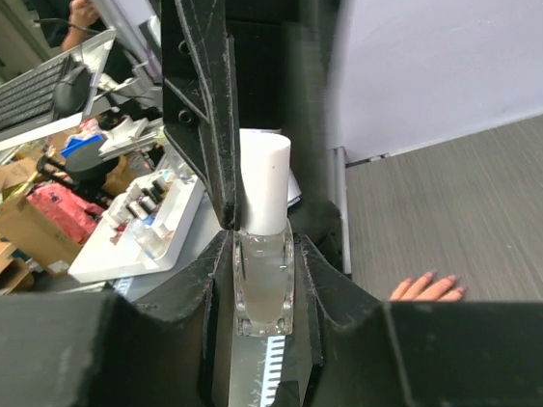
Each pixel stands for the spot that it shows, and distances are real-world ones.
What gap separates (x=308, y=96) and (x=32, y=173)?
3056mm

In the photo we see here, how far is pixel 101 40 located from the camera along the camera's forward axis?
65.7 centimetres

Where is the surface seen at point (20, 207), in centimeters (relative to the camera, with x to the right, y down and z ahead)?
(-143.8, 2.4, 215.3)

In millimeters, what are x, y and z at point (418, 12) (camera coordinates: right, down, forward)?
(248, -323, 624)

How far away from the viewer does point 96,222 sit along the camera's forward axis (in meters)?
2.65

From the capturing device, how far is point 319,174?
0.432 ft

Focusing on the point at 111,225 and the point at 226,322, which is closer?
the point at 226,322

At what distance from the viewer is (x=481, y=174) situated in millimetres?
607

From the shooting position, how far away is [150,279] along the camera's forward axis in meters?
0.76

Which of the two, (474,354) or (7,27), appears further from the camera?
(7,27)

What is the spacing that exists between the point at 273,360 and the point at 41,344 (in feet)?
1.75

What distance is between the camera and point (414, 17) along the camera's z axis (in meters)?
0.63

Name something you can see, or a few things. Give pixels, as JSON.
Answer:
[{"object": "clear bottle", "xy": [263, 286]}]

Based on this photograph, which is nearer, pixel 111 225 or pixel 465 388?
pixel 465 388

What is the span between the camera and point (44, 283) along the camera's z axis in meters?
2.43

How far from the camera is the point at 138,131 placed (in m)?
1.30

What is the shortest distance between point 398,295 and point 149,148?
41.28 inches

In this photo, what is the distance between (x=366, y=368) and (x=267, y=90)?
0.498 feet
